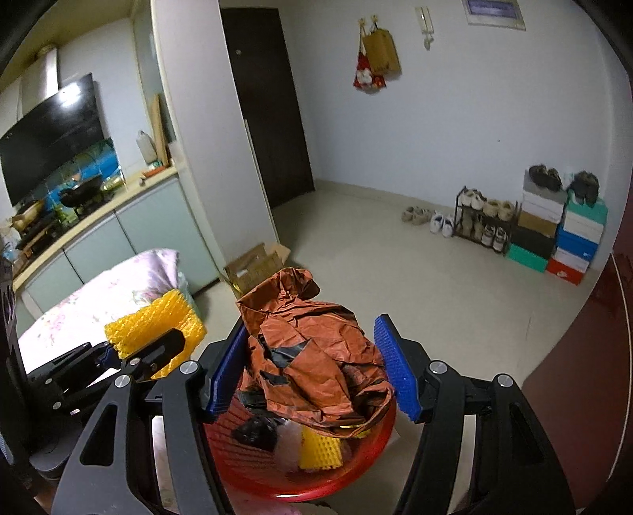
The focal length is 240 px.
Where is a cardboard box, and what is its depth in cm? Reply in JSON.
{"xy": [262, 262], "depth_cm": 112.3}
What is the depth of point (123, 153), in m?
1.15
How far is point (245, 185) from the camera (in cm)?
107.1
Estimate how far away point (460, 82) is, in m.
0.99
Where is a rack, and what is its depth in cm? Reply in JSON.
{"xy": [489, 220], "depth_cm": 118.6}
